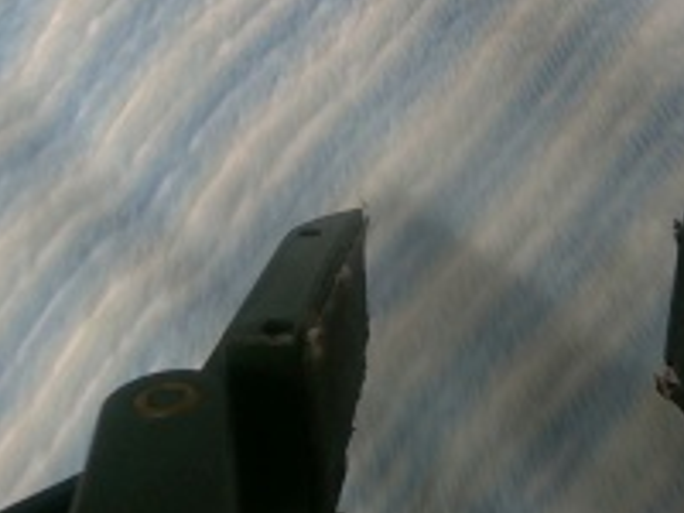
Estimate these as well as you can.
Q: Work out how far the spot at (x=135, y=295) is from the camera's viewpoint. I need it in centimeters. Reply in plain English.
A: Looking through the camera, the spot at (x=135, y=295) is about 12.7 centimeters away.
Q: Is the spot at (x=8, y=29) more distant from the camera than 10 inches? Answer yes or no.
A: No
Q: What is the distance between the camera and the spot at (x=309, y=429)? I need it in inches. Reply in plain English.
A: Along the camera's viewing axis, the spot at (x=309, y=429) is 2.9 inches out.
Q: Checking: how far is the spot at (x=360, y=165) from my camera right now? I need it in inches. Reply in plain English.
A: From the lens, the spot at (x=360, y=165) is about 4.8 inches away.
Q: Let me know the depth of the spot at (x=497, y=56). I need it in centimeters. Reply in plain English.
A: Relative to the camera, the spot at (x=497, y=56) sits at a depth of 12.0 centimeters.
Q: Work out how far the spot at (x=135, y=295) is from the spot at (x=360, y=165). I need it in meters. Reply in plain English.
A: The spot at (x=360, y=165) lies at a distance from the spot at (x=135, y=295) of about 0.042 meters.
